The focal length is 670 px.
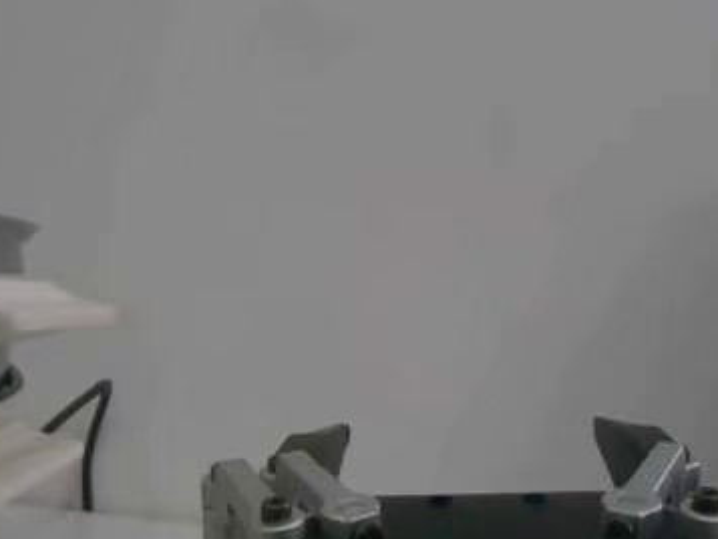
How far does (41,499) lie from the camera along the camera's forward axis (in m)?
0.565

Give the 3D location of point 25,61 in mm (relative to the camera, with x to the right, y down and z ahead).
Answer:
(-259, -163, 570)

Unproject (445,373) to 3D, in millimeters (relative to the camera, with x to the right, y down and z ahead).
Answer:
(77, 90, 571)

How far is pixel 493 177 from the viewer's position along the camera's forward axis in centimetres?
57.2

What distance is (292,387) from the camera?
571 mm

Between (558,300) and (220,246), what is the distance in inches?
11.55

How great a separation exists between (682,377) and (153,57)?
0.533 m

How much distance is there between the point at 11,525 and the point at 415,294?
1.154 feet

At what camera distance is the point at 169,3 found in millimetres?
568

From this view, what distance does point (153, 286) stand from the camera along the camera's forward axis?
57.1 centimetres

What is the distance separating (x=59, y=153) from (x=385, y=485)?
0.381 m

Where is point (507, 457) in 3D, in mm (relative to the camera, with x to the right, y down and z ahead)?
(132, 167, 570)

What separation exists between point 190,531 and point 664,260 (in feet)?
1.534

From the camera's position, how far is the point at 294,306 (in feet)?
1.875

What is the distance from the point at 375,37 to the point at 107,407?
1.237ft

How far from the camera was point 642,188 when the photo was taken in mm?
573

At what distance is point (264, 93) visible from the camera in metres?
0.571

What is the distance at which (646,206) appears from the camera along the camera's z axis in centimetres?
57.3
